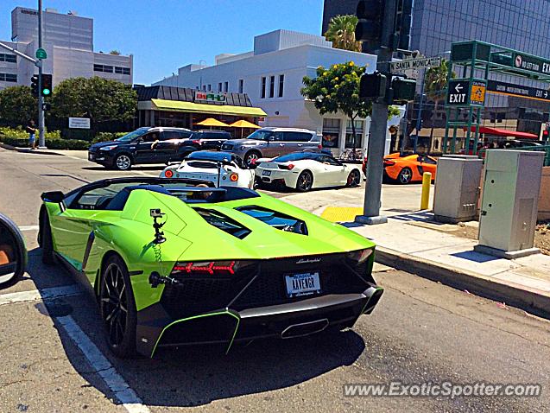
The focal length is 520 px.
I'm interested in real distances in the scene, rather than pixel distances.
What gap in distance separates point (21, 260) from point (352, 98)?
33.0 m

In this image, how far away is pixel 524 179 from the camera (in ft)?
25.0

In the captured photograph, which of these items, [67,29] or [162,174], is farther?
[67,29]

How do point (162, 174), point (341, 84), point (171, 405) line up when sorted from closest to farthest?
1. point (171, 405)
2. point (162, 174)
3. point (341, 84)

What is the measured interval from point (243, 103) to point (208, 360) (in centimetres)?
4014

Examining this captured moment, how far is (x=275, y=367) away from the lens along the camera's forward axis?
400 cm

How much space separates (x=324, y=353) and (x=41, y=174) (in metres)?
16.6

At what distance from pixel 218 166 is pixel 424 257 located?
22.9 ft

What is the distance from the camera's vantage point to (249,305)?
3.61m

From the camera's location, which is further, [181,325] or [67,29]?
[67,29]

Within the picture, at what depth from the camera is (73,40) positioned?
78.5 meters

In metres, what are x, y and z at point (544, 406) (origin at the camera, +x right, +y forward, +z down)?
(1.91, 3.71, 1.42)

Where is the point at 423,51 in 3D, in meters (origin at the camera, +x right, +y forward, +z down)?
(20.78, 73.11, -21.68)

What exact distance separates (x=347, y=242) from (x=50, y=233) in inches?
153

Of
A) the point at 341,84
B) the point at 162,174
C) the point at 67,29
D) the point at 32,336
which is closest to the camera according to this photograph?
the point at 32,336

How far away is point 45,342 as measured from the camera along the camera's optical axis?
4.27m

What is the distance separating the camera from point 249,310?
3.56m

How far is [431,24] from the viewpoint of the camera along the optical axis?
73732mm

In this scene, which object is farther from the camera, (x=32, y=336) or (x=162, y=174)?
(x=162, y=174)

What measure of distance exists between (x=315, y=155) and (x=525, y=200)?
990cm

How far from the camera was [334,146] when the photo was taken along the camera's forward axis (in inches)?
1582

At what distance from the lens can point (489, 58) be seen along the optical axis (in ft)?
40.5

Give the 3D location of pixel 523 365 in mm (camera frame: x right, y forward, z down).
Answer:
(2081, 4373, 1333)
